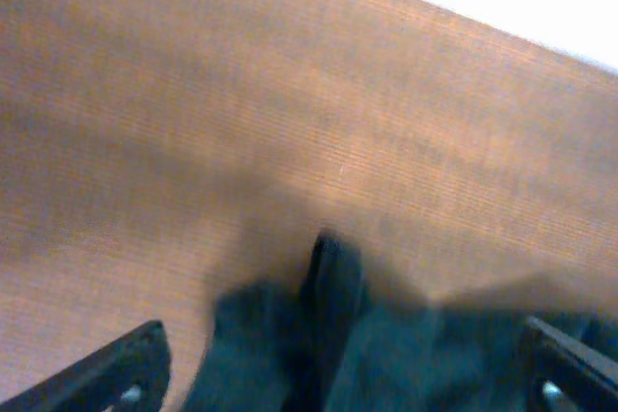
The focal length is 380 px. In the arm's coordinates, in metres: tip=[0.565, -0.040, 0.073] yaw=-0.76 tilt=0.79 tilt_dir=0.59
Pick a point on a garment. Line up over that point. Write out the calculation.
Garment: pixel (322, 350)
Where the gripper would land: (304, 334)
Offset right in the picture ≈ 0.008 m
Offset up in the picture ≈ -0.007 m
Picture right, in the arm's axes = (cos(yaw), sin(yaw)) = (cos(-0.76), sin(-0.76)) = (0.725, -0.689)
Picture up, in the arm's axes = (-sin(yaw), cos(yaw)) = (0.689, 0.725)
Move = offset right * picture right + offset up * picture up = 0.008 * (0.725, -0.689) + (-0.007) * (0.689, 0.725) = (0.001, -0.011) m
Target = tip + move = (0.565, -0.040) + (0.001, -0.011) = (0.566, -0.051) m
Distance to move = sqrt(0.001^2 + (-0.011)^2) = 0.011 m
Lined up before moving (within 0.02 m)? 0.011 < 0.02, so yes
